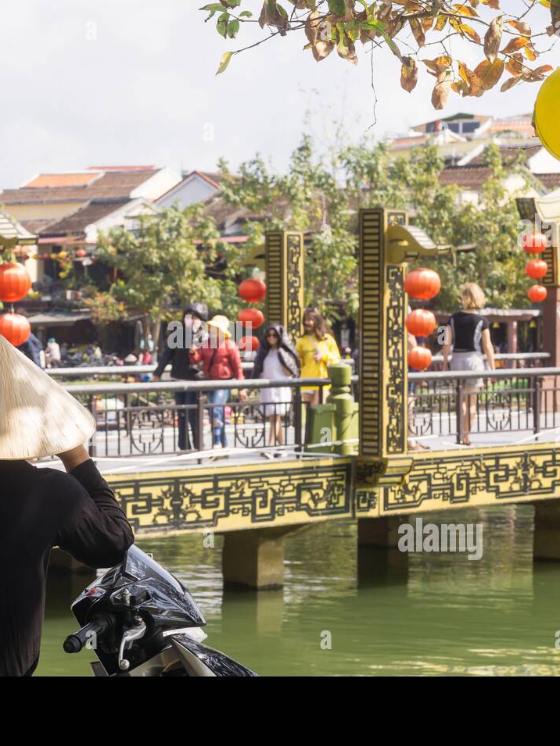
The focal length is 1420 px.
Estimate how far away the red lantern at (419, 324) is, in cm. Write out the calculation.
Opposite edges: (405, 323), (436, 323)
Physical span ≈ 29.1 cm
Span in pixels = 436 − 405 = 31 px
Depth = focal length × physical span / span in pixels = 1420 × 29.1 / 31 = 1333.0 cm
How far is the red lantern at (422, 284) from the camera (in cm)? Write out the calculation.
Opposite edges: (404, 284), (441, 284)
Physical span ≈ 34.0 cm
Span in pixels = 441 − 404 = 37 px
Depth = focal length × physical span / span in pixels = 1420 × 34.0 / 37 = 1304.9 cm
